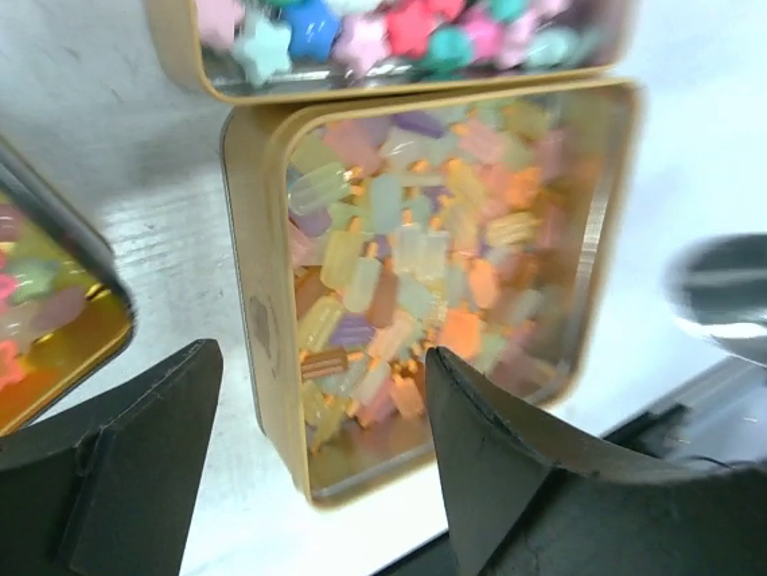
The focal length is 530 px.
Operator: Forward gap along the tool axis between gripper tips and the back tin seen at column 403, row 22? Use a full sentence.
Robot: To be level with the back tin seen at column 403, row 22, the gripper must still advance 13.7 cm.
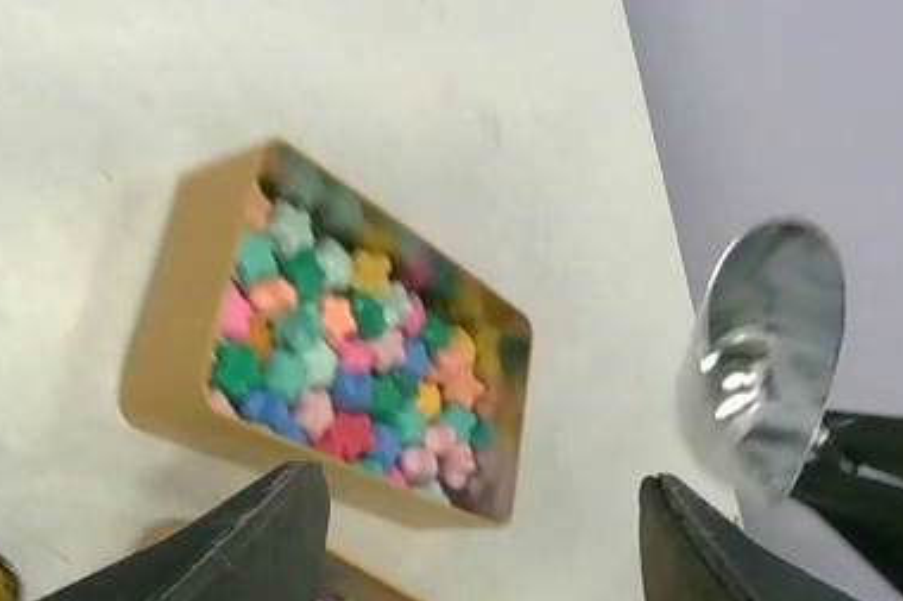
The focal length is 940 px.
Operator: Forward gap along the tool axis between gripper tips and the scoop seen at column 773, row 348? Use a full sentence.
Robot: To be level with the scoop seen at column 773, row 348, the gripper must still advance 8.4 cm.
